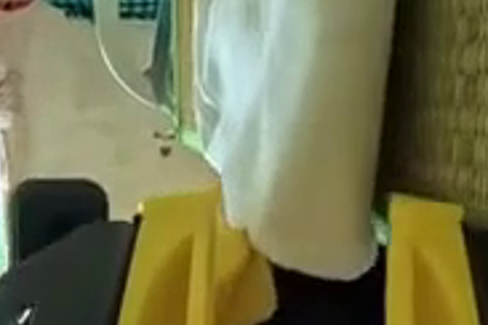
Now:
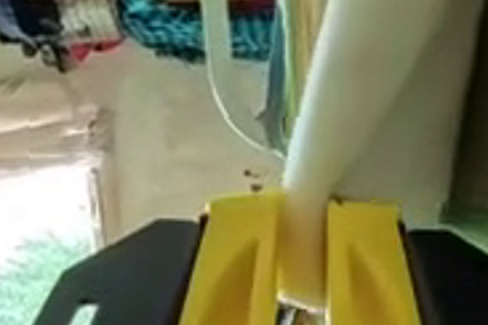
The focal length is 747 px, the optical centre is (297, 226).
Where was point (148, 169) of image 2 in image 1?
[55, 129]
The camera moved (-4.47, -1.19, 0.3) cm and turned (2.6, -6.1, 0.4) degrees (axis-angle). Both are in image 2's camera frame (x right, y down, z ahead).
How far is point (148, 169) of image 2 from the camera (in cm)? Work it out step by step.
Same point in image 1: (55, 129)
Lens distortion: too large to triangulate
Depth ≈ 290.1 cm
